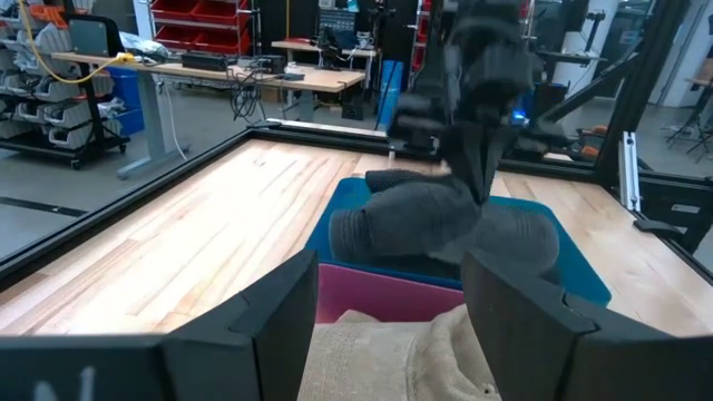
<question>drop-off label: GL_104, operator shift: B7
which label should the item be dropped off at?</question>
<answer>GL_104</answer>
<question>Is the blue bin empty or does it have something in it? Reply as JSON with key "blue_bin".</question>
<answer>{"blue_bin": "has something in it"}</answer>
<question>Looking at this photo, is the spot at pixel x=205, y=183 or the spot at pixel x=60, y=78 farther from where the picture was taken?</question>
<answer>The spot at pixel x=60, y=78 is deeper.</answer>
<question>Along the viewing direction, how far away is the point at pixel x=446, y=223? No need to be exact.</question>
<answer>Somewhere near 35 centimetres.</answer>
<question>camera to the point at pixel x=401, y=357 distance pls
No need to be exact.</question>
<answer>Its depth is about 23 centimetres.</answer>
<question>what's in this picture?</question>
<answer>A gripper's view of a wooden worktable with dark grey fabric items at a blue bin, beige fabric by a pink bin, another black robot arm reaching in, and a workshop behind.</answer>
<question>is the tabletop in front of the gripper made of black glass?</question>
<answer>No, it's light wood.</answer>
